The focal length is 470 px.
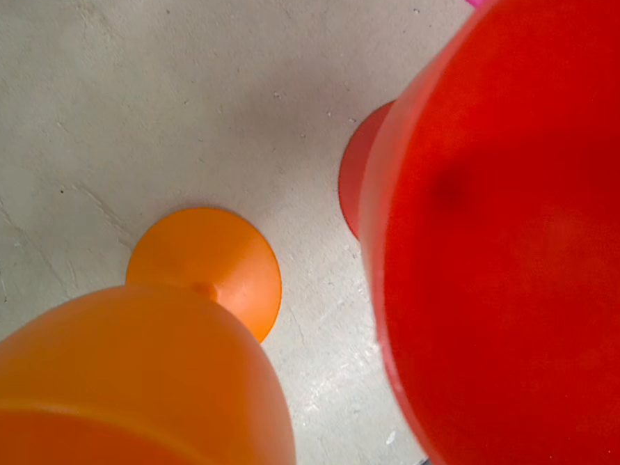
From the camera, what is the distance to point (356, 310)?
231mm

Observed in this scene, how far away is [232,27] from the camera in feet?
0.700

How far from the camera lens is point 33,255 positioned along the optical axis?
9.05 inches

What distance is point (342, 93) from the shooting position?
0.217m

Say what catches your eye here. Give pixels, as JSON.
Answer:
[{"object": "orange wine glass", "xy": [58, 413]}]

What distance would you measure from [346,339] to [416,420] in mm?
175

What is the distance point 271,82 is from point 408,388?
0.178 metres

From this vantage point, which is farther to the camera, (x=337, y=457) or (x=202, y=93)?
(x=337, y=457)

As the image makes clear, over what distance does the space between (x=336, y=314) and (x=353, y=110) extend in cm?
9.2

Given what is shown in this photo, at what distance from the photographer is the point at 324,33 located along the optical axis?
21.3 centimetres

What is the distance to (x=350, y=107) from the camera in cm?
21.8

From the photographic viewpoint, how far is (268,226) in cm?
22.6

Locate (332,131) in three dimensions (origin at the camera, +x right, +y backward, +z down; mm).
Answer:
(10, -219, -44)

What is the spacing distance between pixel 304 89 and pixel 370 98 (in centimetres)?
3.1

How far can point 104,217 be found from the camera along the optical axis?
227 mm

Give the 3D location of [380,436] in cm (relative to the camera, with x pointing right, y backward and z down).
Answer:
(3.5, -24.0, 9.8)
